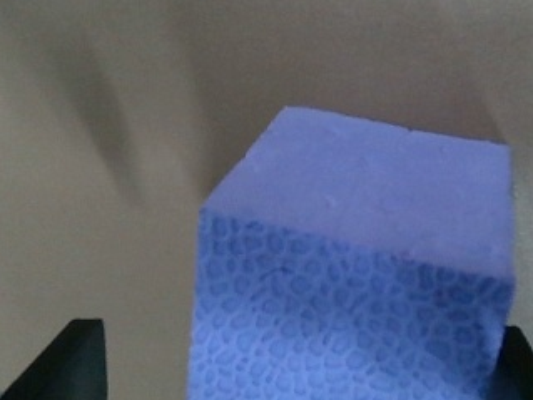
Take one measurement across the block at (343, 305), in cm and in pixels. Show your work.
Actual size ≈ 5.7 cm
Edges: (198, 278), (502, 335)
Size in pixels = √((502 − 198)² + (335 − 278)²) = 309 px
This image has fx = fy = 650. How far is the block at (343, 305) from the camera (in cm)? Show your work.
Depth = focal length × actual size / size in pixels = 650 × 5.7 / 309 = 12.0 cm
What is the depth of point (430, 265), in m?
0.11
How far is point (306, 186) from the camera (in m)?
0.13
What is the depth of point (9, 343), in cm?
22.7
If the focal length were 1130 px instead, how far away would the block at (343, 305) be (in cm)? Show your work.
Depth = focal length × actual size / size in pixels = 1130 × 5.7 / 309 = 20.8 cm
